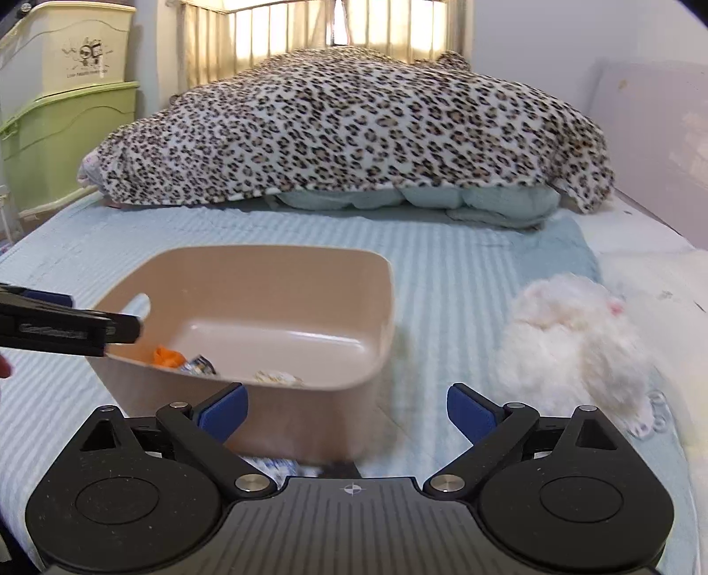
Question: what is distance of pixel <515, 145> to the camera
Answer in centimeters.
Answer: Approx. 55.4 centimeters

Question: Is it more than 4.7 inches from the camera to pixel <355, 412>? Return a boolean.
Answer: True

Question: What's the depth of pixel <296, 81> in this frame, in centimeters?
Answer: Approx. 62.5 centimeters

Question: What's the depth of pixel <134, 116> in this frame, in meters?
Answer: Approx. 1.144 meters

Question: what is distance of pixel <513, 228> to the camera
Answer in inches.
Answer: Approx. 27.3 inches

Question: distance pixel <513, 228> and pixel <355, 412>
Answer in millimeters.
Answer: Approx. 663 millimeters

